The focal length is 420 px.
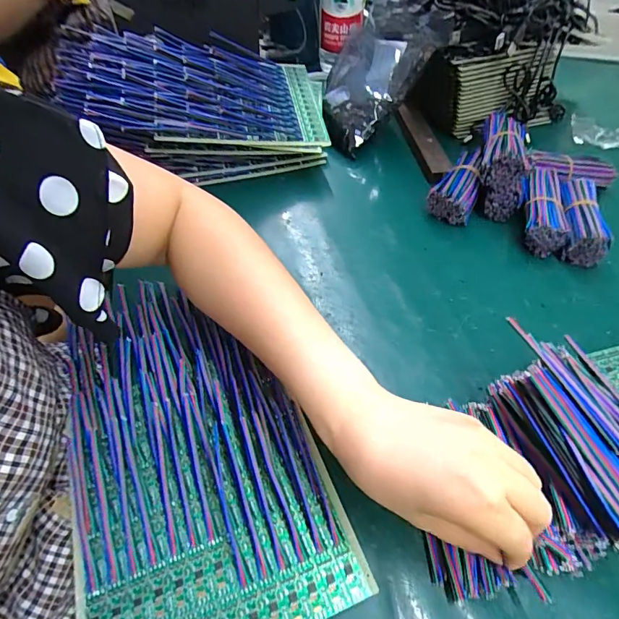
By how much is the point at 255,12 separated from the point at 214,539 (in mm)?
600

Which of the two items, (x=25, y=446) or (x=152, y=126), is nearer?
(x=25, y=446)

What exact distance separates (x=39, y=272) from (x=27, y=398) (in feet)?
0.252

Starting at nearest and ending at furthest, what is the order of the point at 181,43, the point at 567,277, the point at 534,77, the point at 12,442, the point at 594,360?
the point at 12,442 < the point at 594,360 < the point at 567,277 < the point at 181,43 < the point at 534,77

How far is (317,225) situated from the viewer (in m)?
0.460

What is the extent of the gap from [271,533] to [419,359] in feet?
0.578

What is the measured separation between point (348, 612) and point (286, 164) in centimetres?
44.9

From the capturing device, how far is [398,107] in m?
0.538

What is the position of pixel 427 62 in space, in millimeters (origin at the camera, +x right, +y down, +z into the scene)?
(138, -288, 490)

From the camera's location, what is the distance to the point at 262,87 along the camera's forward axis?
0.504 meters

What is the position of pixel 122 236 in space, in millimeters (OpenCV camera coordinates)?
(-118, -47, 267)

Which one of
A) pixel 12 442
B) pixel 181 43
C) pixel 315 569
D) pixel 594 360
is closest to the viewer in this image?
pixel 12 442

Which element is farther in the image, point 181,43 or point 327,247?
point 181,43

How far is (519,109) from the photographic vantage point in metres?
0.550

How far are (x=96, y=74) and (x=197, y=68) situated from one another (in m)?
0.106

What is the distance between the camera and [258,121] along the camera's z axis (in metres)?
0.474

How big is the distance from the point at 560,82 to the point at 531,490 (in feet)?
2.684

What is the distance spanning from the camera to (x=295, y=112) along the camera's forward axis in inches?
19.73

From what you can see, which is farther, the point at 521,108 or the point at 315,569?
the point at 521,108

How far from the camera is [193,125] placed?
444 mm

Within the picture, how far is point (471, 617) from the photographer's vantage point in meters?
0.243

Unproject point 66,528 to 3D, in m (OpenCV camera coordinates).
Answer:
(-0.184, 0.166, 0.319)

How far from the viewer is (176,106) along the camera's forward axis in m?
0.445
